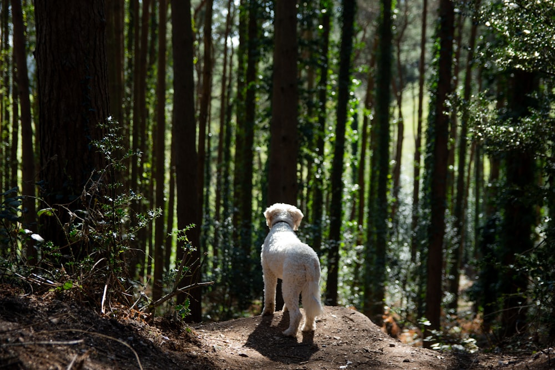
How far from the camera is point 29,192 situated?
8117 millimetres

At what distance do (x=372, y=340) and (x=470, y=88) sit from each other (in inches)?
671

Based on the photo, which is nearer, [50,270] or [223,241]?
[50,270]

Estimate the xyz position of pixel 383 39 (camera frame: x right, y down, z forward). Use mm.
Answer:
(4220, -5804, 18016)

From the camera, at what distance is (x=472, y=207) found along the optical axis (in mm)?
35844

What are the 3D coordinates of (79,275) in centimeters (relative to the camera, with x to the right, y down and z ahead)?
(-185, 84, 421)

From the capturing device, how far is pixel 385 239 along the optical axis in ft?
57.3

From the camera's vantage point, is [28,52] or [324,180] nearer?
[28,52]

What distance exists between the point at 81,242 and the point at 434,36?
10338 millimetres

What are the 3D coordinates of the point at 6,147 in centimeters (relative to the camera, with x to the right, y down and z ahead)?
(-978, -134, 1628)

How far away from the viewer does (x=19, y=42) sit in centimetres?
786

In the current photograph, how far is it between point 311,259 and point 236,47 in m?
21.8

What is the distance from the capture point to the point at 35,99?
15.2 m

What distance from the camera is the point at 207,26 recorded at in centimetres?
1173

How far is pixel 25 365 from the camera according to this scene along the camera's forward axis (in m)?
2.74

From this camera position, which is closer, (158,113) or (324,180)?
(158,113)

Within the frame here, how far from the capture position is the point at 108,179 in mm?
5258

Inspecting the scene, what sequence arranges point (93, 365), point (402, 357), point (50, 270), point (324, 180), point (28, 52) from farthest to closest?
point (324, 180), point (28, 52), point (402, 357), point (50, 270), point (93, 365)

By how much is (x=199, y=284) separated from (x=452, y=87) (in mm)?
9809

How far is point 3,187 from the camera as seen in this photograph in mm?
16391

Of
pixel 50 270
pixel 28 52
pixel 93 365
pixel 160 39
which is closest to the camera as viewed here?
pixel 93 365

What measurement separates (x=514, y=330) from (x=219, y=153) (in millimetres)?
14629

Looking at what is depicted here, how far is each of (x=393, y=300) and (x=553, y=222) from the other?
14.6 metres
